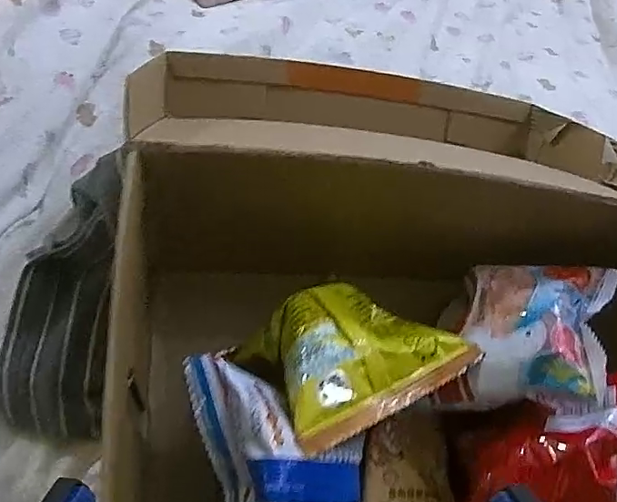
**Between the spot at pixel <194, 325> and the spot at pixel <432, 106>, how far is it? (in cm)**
25.0 cm

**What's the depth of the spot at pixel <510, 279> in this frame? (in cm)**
27.0 cm

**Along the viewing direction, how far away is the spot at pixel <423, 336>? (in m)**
0.240 m

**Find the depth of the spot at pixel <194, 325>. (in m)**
0.292 m

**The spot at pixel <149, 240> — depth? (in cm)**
26.9 cm

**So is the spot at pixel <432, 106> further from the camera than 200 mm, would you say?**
yes

